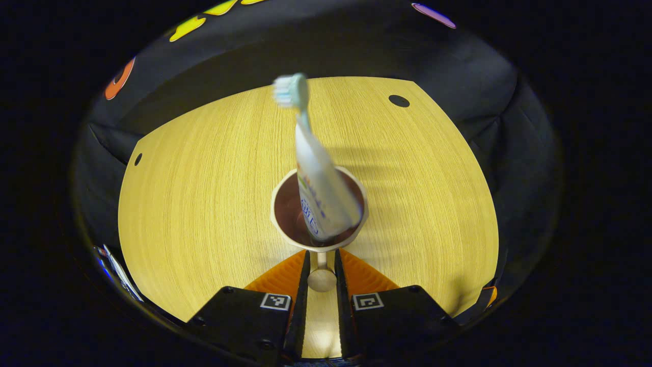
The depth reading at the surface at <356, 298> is 6.7 cm.
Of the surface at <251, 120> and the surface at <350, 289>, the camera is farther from the surface at <251, 120>.
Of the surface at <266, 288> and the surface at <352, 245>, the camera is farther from the surface at <352, 245>.
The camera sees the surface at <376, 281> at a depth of 9.0 cm.
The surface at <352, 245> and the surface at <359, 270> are 9.0 cm apart.
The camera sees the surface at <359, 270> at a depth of 10.7 cm.
